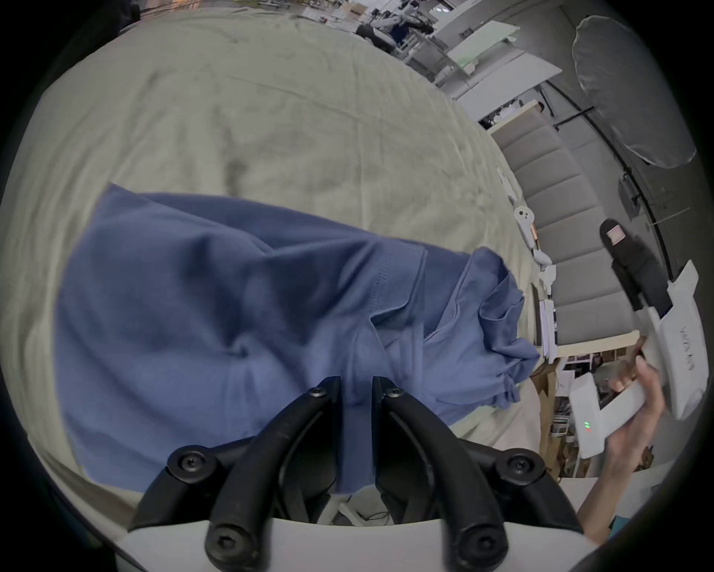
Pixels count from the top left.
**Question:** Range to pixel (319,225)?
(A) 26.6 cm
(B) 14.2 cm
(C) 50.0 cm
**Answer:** B

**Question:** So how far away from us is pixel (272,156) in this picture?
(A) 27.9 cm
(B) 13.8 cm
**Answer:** B

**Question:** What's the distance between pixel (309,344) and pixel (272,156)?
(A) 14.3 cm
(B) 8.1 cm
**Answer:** A

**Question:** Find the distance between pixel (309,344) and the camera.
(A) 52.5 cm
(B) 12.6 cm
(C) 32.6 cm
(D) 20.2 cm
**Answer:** B

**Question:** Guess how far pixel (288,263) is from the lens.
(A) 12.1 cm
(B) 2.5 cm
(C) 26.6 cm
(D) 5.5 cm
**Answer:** A

